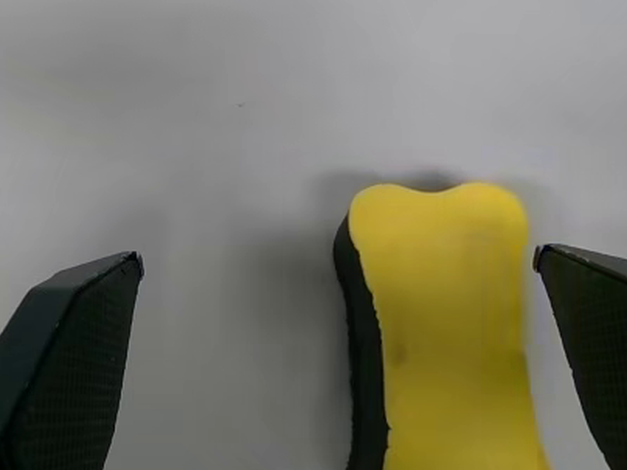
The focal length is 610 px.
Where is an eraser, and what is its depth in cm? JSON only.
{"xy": [450, 359], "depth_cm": 11.5}
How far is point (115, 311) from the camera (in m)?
0.090
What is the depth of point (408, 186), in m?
0.144
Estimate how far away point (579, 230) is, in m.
0.142
